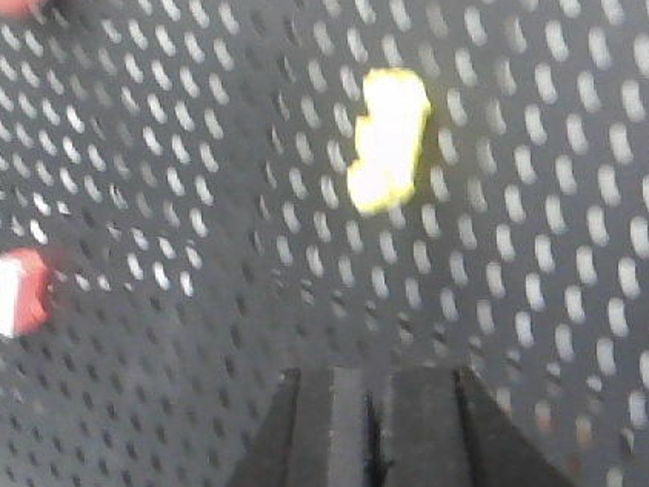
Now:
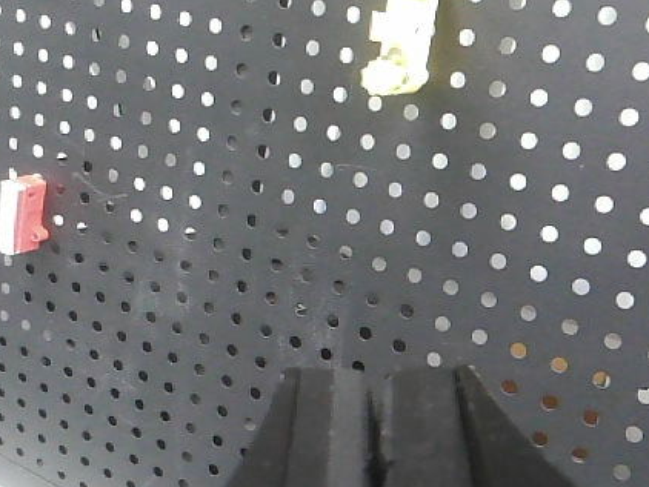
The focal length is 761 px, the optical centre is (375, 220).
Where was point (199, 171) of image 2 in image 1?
[191, 256]
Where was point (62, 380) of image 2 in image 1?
[51, 451]
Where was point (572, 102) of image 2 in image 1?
[544, 213]
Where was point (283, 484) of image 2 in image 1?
on the gripper
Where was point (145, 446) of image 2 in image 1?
out of view
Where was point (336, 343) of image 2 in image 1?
hidden
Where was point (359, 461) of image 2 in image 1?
on the gripper
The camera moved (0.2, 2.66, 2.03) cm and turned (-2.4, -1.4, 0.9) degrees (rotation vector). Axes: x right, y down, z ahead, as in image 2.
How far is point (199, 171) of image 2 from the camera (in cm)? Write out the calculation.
Match in image 1: (191, 256)
Lens distortion: small
Without the rotation = (191, 256) rotated by (2.4, 1.4, -0.9) degrees = (211, 227)
Shift in y = 227 - 171 = 56 px
Pixels from centre = 227 - 220 = 7 px
Depth = (focal length * move down - pixels from centre * move ahead) / shift = (761 * 2.66 - 7 * 2.03) / 56 = (2024.26 - 14.21) / 56 = 2010.05 / 56 = 35.9 cm
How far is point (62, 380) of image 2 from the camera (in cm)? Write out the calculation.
Match in image 1: (51, 451)
Lens distortion: small
Without the rotation = (51, 451) rotated by (2.4, 1.4, -0.9) degrees = (80, 419)
Shift in y = 419 - 380 = 39 px
Pixels from centre = 419 - 220 = 199 px
Depth = (focal length * move down - pixels from centre * move ahead) / shift = (761 * 2.66 - 199 * 2.03) / 39 = (2024.26 - 403.97) / 39 = 1620.29 / 39 = 41.5 cm
